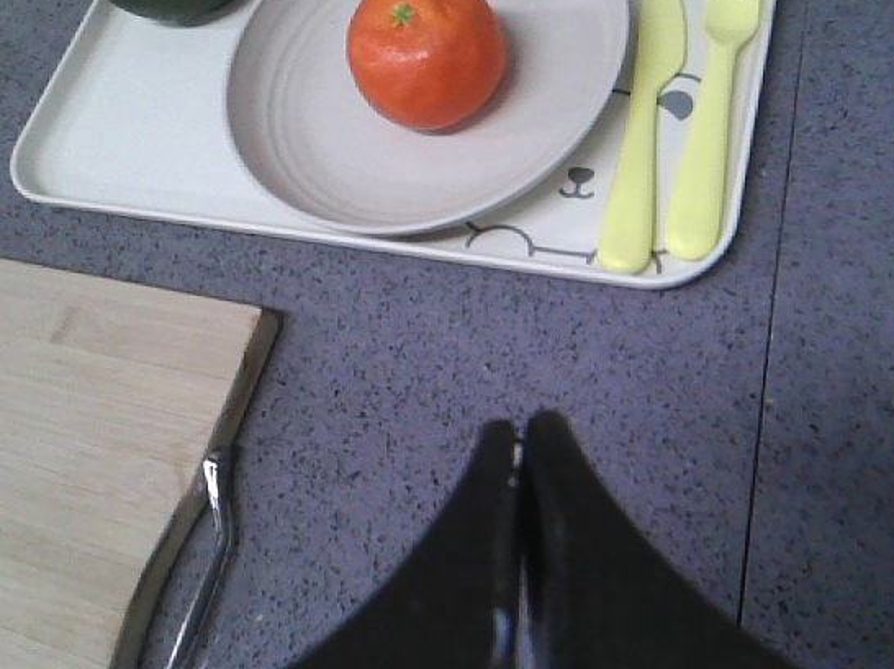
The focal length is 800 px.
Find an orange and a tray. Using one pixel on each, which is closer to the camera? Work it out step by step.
Orange: pixel (426, 49), depth: about 34.3 cm
Tray: pixel (115, 130), depth: about 44.1 cm
Comparison: 34.3 < 44.1
Answer: orange
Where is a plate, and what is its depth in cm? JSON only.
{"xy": [541, 95], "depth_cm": 38.7}
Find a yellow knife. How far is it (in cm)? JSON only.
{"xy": [637, 130], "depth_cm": 36.3}
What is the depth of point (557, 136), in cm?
37.0
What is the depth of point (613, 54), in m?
0.359
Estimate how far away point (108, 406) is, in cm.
35.1
